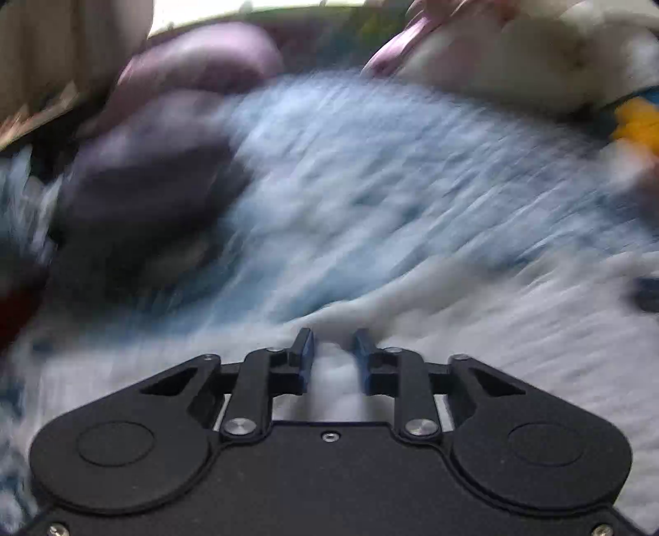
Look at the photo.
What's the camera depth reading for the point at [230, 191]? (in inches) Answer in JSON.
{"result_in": 12.0}
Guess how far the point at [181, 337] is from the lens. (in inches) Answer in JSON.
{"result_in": 7.1}
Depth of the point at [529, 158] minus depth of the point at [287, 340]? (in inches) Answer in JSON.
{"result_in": 11.3}
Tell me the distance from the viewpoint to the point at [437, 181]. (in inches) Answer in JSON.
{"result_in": 14.0}
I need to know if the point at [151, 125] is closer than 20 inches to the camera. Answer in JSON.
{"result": true}
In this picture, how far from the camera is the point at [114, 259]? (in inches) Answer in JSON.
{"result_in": 8.3}
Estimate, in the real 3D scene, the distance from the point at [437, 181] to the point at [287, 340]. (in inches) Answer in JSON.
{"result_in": 11.2}
